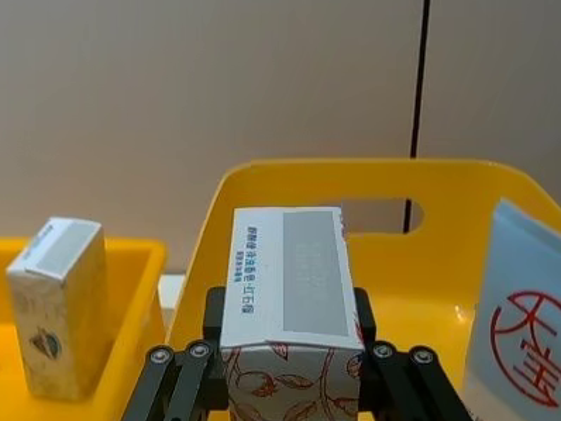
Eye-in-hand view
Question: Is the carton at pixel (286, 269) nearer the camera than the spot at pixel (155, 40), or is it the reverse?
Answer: Looks like the carton at pixel (286, 269).

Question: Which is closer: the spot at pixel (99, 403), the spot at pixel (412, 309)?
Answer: The spot at pixel (99, 403) is nearer the lens.

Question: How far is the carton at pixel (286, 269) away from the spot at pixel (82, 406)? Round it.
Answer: That's roughly 25 cm.

